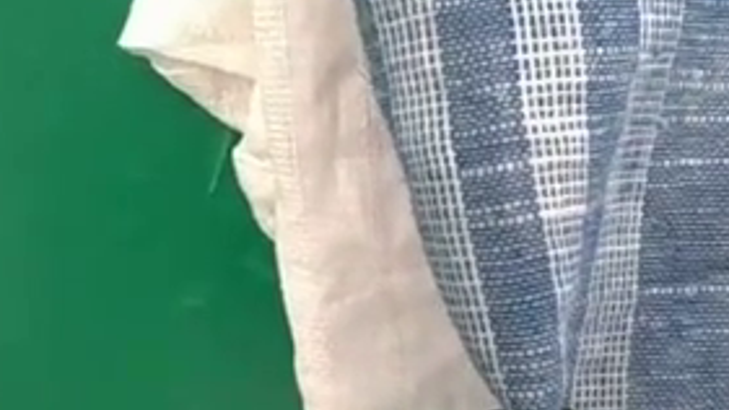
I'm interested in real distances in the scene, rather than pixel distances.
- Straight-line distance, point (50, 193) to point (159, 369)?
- ~0.044m
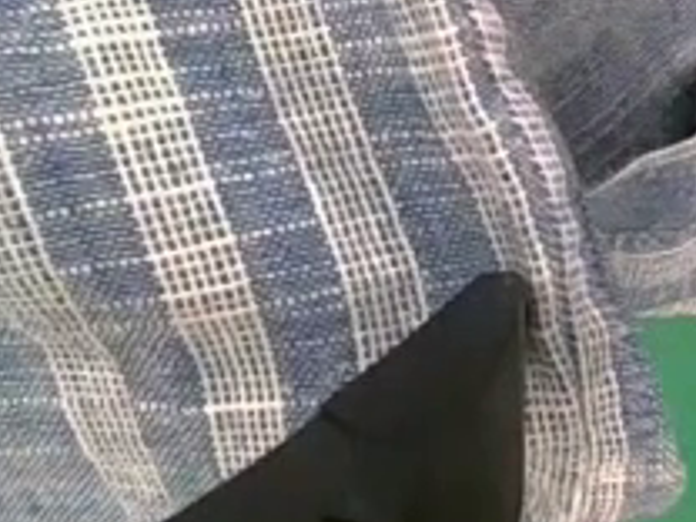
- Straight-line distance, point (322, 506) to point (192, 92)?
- ~0.075m
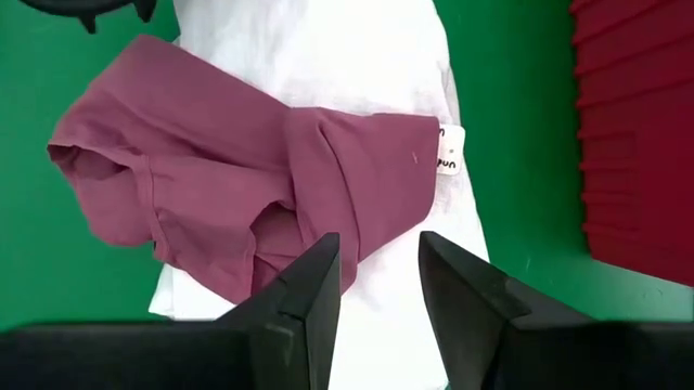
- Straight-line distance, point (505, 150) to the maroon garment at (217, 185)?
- ~0.276m
